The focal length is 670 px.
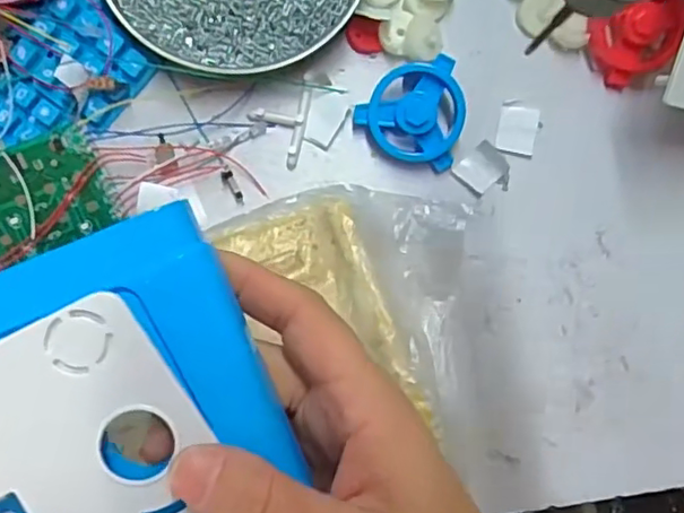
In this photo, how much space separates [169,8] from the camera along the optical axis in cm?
33.9

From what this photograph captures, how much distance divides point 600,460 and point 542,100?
188 mm

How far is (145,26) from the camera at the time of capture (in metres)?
0.336

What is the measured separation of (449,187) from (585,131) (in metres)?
0.080

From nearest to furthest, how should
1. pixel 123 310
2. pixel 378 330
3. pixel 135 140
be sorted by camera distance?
pixel 123 310 → pixel 378 330 → pixel 135 140

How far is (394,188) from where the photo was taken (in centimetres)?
34.8

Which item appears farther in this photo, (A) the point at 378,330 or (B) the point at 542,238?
(B) the point at 542,238

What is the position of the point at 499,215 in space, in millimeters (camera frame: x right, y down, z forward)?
(82, -21, 349)

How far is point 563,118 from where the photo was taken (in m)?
0.357

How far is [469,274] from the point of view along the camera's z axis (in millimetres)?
342

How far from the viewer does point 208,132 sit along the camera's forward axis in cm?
34.2

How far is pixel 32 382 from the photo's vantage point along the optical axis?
187mm

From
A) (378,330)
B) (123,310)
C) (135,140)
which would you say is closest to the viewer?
(123,310)

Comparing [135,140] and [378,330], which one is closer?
[378,330]

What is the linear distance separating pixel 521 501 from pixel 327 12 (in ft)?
0.859

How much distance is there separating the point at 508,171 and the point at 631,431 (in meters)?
0.146

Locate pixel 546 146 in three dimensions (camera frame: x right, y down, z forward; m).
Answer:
(0.108, -0.058, 0.353)

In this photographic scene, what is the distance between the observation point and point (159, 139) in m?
0.335

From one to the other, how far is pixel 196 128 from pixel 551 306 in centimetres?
20.4

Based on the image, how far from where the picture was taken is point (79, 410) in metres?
0.190

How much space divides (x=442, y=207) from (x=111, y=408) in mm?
192

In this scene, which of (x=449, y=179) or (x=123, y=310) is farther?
(x=449, y=179)

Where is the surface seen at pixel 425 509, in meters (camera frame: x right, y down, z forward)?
(0.024, 0.072, 0.191)
